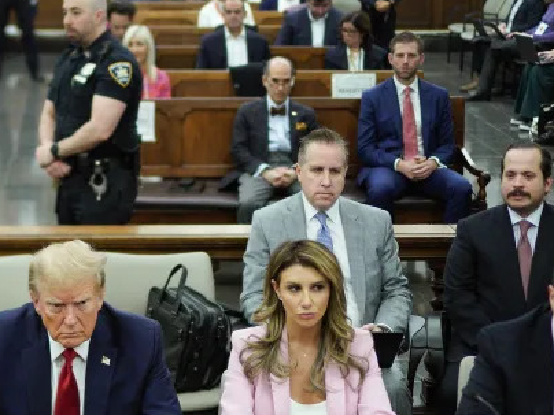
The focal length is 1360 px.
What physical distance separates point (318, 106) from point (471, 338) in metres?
3.62

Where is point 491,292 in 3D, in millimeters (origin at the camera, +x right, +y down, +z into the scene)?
(770, 308, 4984)

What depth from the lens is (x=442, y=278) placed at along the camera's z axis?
5576mm

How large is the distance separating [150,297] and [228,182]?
3.15m

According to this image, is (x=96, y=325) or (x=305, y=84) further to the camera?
(x=305, y=84)

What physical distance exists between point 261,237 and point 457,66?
507 inches

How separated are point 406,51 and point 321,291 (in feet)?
13.7

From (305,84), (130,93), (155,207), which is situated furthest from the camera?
(305,84)

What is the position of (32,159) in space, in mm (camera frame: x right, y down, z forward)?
(-2037, -403, 11213)

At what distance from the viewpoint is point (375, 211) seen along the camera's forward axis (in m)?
5.16

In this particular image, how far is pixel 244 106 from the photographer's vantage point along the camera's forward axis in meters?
7.86

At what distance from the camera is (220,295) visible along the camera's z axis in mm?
7583

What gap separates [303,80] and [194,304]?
16.1 ft

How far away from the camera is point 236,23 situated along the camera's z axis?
10.7 m

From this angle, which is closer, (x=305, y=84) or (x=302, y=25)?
(x=305, y=84)

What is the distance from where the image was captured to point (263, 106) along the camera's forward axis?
788 cm

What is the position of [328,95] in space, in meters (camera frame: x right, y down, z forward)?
(0.35, -0.78, 9.62)

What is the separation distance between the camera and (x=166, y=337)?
15.6 feet

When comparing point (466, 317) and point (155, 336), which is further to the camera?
point (466, 317)

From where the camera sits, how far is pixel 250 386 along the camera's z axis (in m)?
3.79

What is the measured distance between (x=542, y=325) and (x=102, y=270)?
1.19 m

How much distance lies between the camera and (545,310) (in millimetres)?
3793

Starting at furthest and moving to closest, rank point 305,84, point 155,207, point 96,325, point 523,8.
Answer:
1. point 523,8
2. point 305,84
3. point 155,207
4. point 96,325
